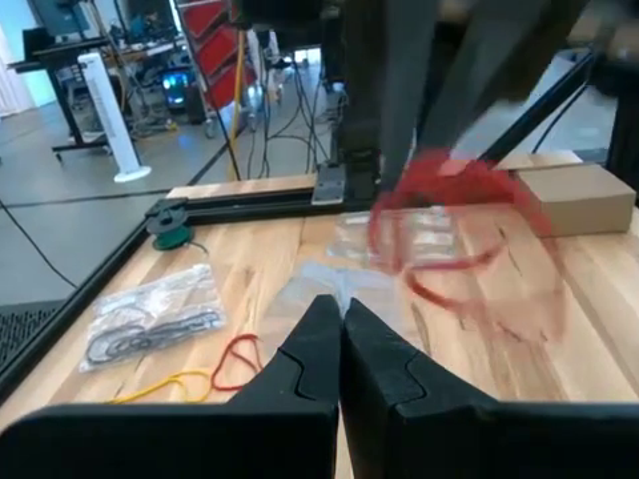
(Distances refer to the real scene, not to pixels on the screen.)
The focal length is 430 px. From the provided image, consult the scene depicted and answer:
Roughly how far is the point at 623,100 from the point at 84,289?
604 millimetres

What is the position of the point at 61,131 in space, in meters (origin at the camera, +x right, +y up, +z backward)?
(-2.985, 1.258, -4.831)

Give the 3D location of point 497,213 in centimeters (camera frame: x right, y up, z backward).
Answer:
(25.4, 3.7, -63.0)

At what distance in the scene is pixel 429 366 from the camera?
70 millimetres

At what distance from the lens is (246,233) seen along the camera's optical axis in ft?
2.228

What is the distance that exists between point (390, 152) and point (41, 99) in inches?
234.62

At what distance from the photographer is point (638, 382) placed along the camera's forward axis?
35.7 cm

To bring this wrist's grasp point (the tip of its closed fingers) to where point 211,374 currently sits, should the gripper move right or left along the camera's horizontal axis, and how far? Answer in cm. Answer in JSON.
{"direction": "left", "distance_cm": 11.4}

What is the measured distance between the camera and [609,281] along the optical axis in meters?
0.471

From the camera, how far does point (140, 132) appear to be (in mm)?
4337

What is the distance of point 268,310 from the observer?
0.500 m

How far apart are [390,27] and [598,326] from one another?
1.303ft

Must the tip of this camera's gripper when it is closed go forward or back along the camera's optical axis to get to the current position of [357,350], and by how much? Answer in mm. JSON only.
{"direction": "back", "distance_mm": 32}

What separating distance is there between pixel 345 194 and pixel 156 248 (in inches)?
12.39

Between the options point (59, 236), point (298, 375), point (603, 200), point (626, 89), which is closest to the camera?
point (298, 375)

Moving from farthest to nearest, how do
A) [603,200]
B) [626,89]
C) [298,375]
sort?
[603,200] > [626,89] > [298,375]

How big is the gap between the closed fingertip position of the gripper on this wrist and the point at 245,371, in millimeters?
339

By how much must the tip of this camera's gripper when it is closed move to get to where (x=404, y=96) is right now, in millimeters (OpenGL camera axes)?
(21, 64, -25)

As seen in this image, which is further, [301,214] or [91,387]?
[301,214]

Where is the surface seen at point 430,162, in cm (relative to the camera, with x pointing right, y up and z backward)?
(3.3, 2.3, -13.2)

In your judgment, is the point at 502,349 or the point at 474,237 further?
the point at 474,237

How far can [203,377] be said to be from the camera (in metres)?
0.423

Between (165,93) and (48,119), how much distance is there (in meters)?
1.696

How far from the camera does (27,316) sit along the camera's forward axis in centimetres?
82.6

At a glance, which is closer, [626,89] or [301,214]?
[626,89]

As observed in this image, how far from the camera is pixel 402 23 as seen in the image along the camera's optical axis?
137 mm

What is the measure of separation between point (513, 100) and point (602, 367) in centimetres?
30.9
